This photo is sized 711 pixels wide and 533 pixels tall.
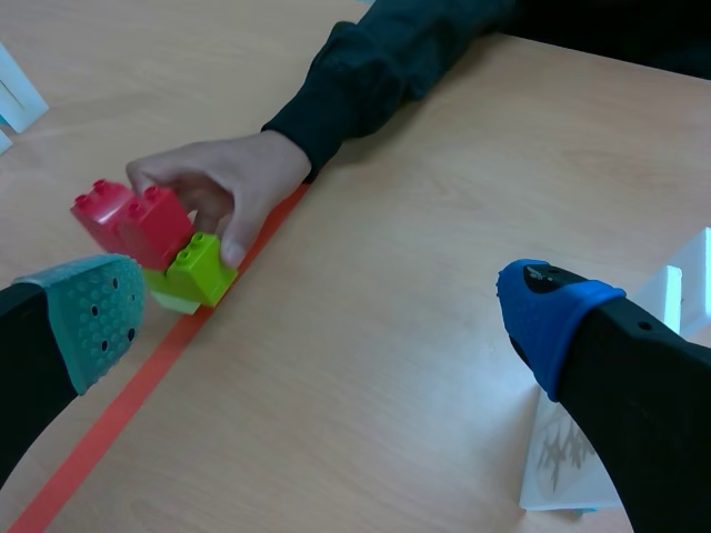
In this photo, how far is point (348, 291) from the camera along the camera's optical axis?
36.2cm

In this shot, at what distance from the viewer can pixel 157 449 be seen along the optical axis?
29.5 centimetres

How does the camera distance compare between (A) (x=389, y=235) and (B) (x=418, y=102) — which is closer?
(A) (x=389, y=235)

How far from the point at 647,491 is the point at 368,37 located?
1.338ft

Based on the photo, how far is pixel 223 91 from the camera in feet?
1.67

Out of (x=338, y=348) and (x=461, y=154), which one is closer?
(x=338, y=348)

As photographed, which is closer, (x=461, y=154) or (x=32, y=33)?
(x=461, y=154)

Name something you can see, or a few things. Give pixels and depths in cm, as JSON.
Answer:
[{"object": "white card", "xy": [17, 101], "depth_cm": 45.8}]

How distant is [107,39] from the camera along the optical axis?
57.5 centimetres

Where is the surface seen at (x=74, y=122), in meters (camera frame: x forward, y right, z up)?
(0.481, -0.323, 0.159)

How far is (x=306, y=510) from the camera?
27.5cm

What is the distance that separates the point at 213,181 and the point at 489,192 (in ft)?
0.83

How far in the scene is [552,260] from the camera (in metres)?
0.38

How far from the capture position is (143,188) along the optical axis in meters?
0.29

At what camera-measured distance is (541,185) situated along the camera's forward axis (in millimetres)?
424

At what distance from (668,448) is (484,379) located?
0.27 meters

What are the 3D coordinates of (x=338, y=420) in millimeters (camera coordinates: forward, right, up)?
(306, -17, -110)

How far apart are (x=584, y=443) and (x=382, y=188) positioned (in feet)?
0.94
